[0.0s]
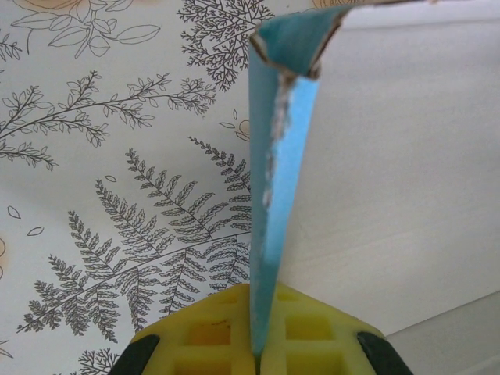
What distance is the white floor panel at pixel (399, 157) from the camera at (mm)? The white floor panel at pixel (399, 157) sits about 131 mm away.
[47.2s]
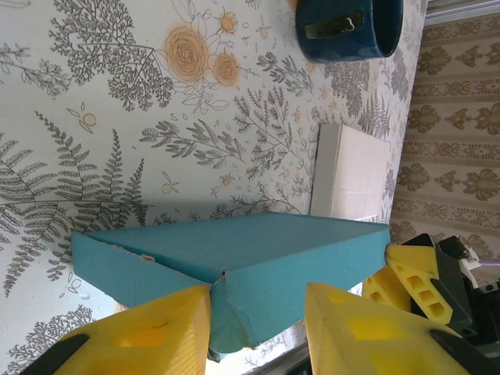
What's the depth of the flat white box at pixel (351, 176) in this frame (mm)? I'd estimate 423 mm.
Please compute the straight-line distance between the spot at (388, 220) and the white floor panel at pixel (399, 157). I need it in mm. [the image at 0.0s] Around 28 mm.
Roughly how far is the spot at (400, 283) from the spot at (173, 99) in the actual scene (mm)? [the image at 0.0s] I get 137 mm.
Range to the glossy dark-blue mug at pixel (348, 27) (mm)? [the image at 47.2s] 268 mm.
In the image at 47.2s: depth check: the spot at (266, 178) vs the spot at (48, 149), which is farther the spot at (266, 178)
